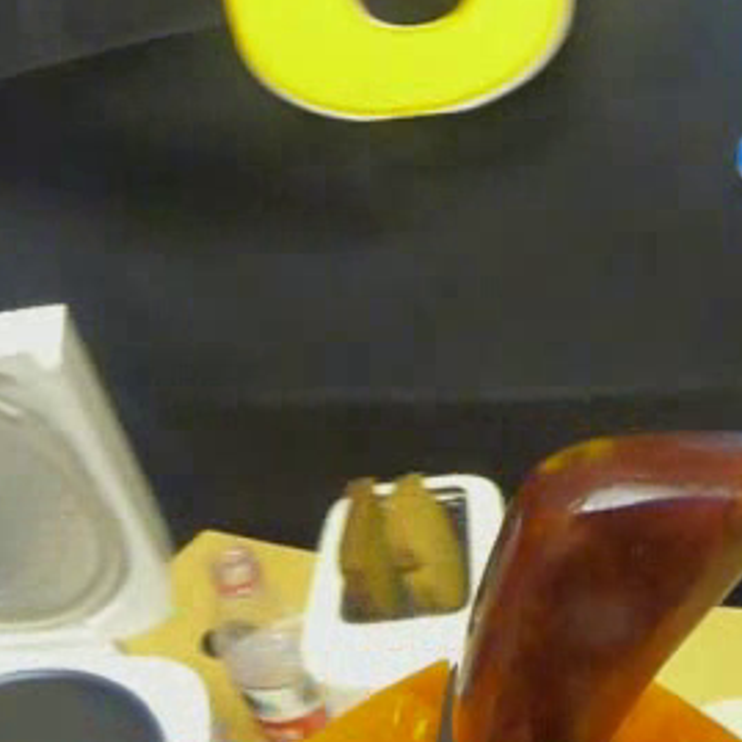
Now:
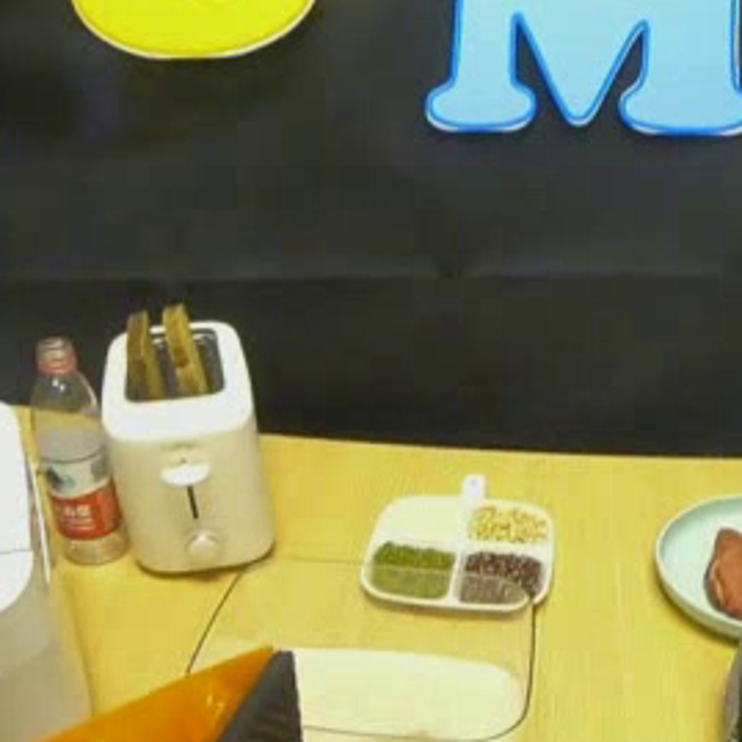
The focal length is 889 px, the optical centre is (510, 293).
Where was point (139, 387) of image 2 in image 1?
[357, 600]
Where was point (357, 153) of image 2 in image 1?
[655, 230]
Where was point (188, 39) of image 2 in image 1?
[406, 92]
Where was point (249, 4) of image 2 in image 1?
[478, 35]
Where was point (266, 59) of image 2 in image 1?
[515, 109]
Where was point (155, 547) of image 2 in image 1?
out of view
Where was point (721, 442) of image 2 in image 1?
out of view
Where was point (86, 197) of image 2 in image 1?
[306, 304]
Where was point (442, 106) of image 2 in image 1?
out of view
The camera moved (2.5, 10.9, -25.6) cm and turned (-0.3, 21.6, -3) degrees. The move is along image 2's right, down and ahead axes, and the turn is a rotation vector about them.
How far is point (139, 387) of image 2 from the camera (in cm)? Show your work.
Match in image 1: (357, 600)
Lens distortion: too large to triangulate
Depth by eye ≈ 67.2 cm
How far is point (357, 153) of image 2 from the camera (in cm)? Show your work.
Match in image 1: (655, 230)
Lens distortion: too large to triangulate
Depth by eye ≈ 90.6 cm
